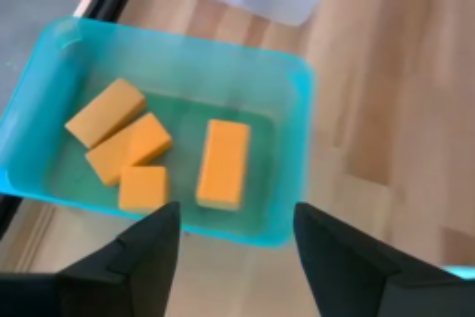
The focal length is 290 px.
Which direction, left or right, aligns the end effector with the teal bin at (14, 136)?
To grasp the teal bin at (14, 136), the jaws have to slide left.
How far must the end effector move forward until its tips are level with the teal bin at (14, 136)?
Counting only the direction the gripper points, the teal bin at (14, 136) is ahead of the jaw tips by 0.08 m.
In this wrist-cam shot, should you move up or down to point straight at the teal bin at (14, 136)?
To aim directly at the teal bin at (14, 136), the end effector must shift, in its own camera frame, up.
